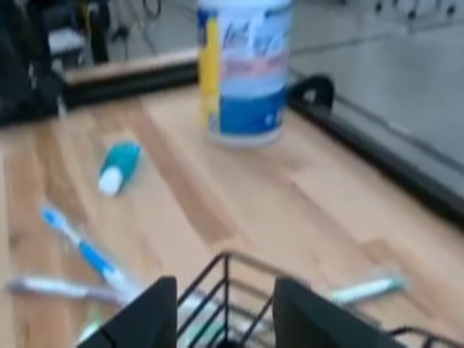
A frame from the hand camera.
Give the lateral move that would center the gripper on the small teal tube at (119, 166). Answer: It's 8.7 centimeters to the left.
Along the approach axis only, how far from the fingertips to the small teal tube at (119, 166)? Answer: Around 38.9 centimeters to go.
